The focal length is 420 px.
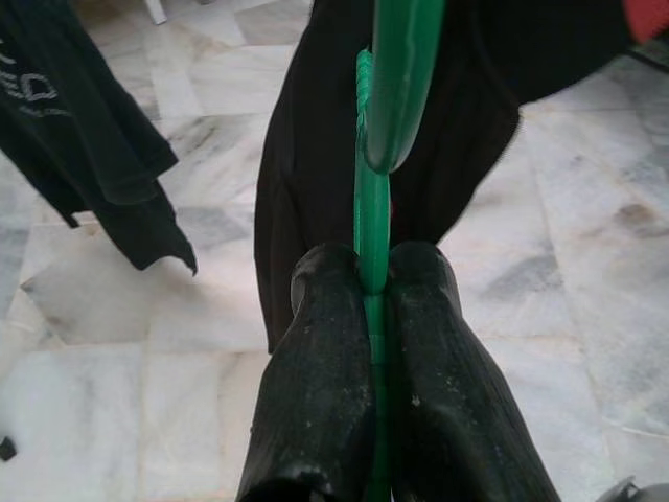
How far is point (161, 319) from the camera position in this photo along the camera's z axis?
851 mm

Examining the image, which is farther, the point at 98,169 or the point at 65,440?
the point at 65,440

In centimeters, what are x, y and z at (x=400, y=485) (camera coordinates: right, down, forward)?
(1.0, 3.6, 6.4)

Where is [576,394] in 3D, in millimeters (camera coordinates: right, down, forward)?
(446, 265, 771)

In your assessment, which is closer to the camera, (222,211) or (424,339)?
(424,339)

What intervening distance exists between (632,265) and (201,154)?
104.4cm

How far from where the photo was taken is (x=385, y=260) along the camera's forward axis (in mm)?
82

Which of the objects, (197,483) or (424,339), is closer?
(424,339)

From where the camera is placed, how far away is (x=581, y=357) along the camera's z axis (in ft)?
2.64

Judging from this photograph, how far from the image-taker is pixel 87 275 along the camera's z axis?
89.6 cm

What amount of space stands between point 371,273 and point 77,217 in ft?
3.52

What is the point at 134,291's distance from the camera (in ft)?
2.89

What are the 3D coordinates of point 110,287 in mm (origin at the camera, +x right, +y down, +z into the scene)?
(-481, 75, 884)

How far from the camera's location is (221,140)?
110.0 centimetres

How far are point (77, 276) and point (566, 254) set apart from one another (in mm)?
1063

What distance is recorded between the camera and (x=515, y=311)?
0.86 metres

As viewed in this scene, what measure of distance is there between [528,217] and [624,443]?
1.580ft

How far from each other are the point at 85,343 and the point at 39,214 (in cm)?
35.9

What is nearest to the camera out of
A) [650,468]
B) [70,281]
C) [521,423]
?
[521,423]

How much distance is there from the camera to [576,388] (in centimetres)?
77.7

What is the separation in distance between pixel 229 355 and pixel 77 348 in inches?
12.03

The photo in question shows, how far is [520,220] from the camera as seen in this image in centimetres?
95.7

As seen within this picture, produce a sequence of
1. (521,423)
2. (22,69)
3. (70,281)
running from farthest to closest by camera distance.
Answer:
(70,281)
(22,69)
(521,423)
